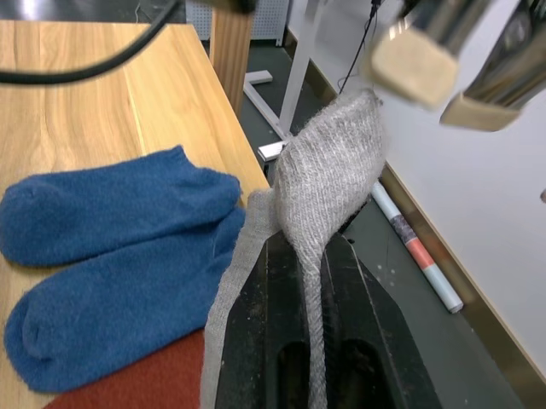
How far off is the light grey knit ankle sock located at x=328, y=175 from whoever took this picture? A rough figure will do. 79 mm.
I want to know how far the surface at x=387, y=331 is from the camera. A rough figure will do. 60 mm.
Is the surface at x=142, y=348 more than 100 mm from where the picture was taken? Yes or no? Yes.
